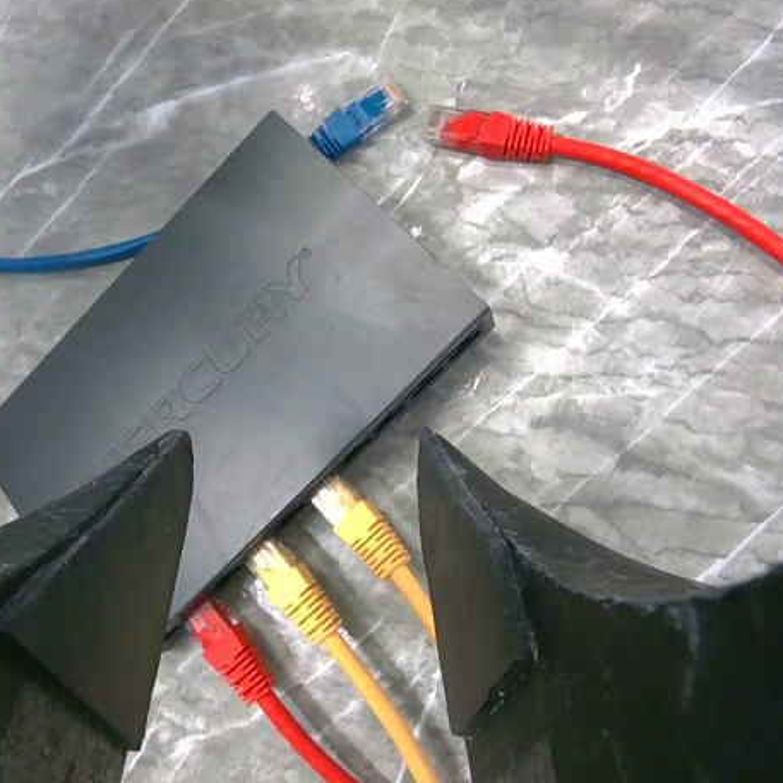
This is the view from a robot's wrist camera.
Operator: How far does the TCP still need to travel forward to reach the level of the flat-lying switch? Round it. Say it as you would aloud.
Robot: six centimetres
Operator: Gripper aimed at the blue plug, within 3 centimetres? (Y/N)
Robot: Y
Operator: Camera-to-blue plug range? Round it. Say it as you would aloud.
Robot: twenty-four centimetres
Operator: Tell me whether the flat-lying switch is left or right of the end effector.
Robot: left
